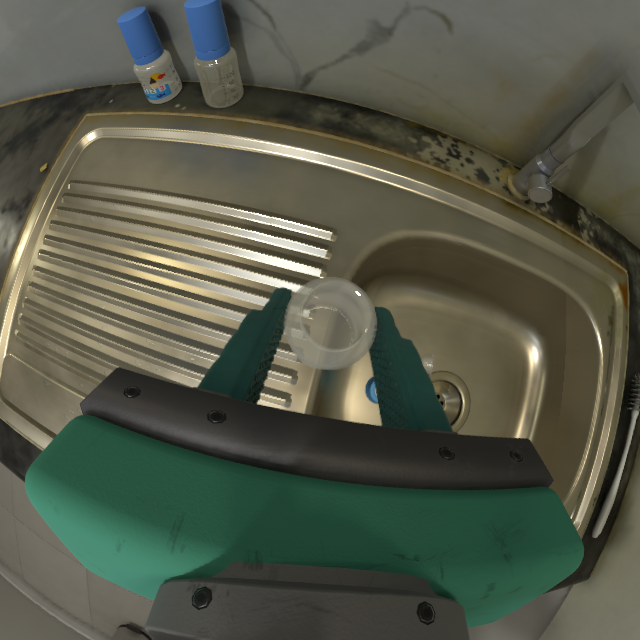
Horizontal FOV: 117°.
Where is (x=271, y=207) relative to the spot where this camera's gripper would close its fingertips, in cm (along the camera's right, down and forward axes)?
(-6.3, -12.7, 13.8)

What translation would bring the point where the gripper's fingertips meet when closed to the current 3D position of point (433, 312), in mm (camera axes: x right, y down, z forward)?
(181, -9, 288)

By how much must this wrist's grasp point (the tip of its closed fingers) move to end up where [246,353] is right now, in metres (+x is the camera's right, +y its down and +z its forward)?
(-0.035, 0.017, -0.090)

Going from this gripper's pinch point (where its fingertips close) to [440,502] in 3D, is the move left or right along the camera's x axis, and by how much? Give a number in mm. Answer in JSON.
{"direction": "right", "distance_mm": 19}

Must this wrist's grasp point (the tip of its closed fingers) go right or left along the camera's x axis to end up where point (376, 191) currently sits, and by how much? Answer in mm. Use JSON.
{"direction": "right", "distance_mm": 62}

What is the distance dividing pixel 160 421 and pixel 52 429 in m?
0.402

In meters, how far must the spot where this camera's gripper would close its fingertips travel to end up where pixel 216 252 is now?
0.191

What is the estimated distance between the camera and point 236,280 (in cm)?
33.2

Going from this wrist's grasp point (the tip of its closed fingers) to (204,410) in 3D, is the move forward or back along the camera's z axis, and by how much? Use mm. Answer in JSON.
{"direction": "back", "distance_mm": 137}

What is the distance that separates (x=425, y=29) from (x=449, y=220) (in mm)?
237

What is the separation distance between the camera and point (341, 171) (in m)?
0.359

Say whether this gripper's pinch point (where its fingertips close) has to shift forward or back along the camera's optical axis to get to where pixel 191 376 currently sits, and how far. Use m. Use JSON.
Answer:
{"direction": "forward", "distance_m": 0.105}

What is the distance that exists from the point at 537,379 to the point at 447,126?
46.1cm

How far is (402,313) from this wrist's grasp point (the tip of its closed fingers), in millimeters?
311

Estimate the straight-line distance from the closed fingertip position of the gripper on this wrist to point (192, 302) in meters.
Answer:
0.186

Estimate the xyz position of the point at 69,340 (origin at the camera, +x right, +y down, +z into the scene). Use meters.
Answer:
(-0.316, 0.026, 0.307)

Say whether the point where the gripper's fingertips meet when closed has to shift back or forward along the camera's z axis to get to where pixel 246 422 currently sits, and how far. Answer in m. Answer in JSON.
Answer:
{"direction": "back", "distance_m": 0.138}

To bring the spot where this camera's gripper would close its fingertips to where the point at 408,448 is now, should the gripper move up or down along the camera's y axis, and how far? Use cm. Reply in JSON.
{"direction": "down", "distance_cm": 3.6}

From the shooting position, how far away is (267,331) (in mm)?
141

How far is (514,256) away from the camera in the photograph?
1.176 feet
